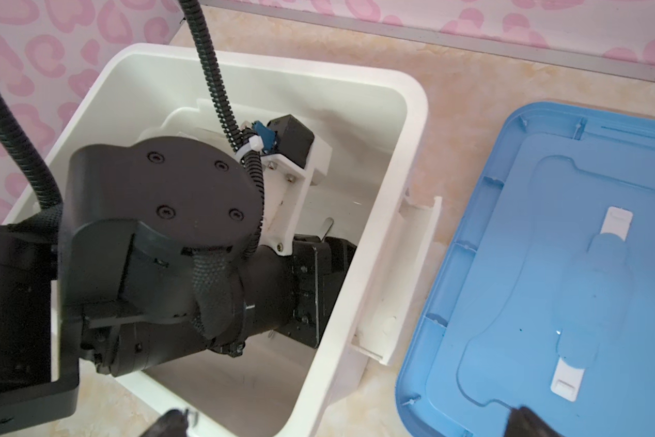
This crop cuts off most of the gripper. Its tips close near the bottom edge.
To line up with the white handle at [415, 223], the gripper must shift right.
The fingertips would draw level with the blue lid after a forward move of 0.189 meters.
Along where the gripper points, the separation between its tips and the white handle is 0.129 meters.
